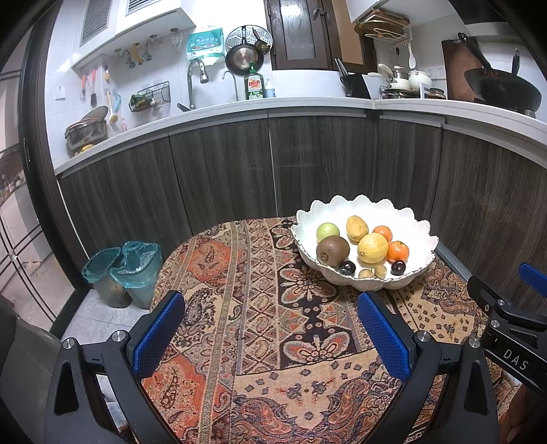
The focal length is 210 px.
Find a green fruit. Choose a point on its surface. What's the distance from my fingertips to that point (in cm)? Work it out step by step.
Where the fingertips would meet: pixel (270, 286), depth ≈ 13.1 cm
Green fruit: pixel (327, 232), depth ≈ 39.3 cm
Ahead = object depth − fingertip depth = 39.3 − 13.1 = 26.2 cm
Right of the fingertips ≈ 10.8 cm
Down from the fingertips ≈ -3.5 cm
Total distance = √(ahead² + right² + down²) = √(26.2² + 10.8² + (-3.5)²) = 28.6 cm
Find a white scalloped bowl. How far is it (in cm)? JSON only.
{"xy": [410, 218], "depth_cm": 38.3}
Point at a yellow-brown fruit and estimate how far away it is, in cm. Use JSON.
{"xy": [356, 228], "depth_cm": 40.5}
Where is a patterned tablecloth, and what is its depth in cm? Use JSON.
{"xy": [252, 307], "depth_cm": 30.9}
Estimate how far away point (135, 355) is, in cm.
5.5
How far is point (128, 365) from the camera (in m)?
0.05
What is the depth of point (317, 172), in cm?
81.1
